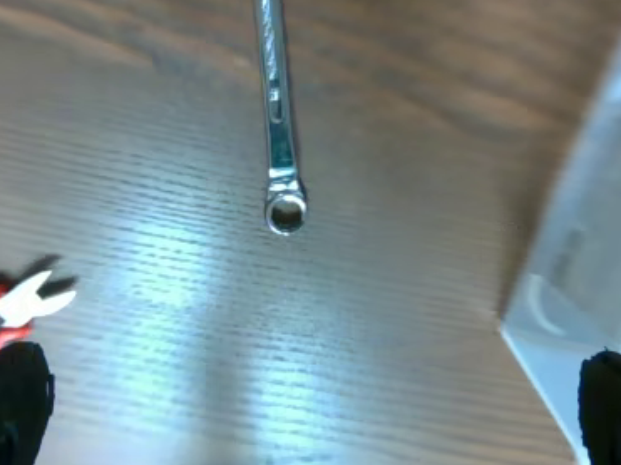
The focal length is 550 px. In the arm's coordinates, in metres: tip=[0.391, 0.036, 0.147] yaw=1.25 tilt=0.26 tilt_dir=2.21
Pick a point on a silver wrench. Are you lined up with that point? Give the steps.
Silver wrench: at (285, 201)
Spot straight below the gripper: (264, 181)
Offset right in the image ≈ 0.010 m
Offset up in the image ≈ -0.010 m
Image right, in the arm's axes = (cos(yaw), sin(yaw)) = (cos(1.25), sin(1.25)) = (0.315, 0.949)
Image up, in the arm's axes = (-sin(yaw), cos(yaw)) = (-0.949, 0.315)
Move = offset right × image right + offset up × image up = 0.010 × (0.315, 0.949) + (-0.010) × (-0.949, 0.315) = (0.013, 0.006) m
New position = tip + move = (0.391, 0.036) + (0.013, 0.006) = (0.404, 0.042) m
Length of the move = √(0.013² + 0.006²) = 0.014 m
Lined up (within 0.02 m)? 0.014 < 0.02, so yes
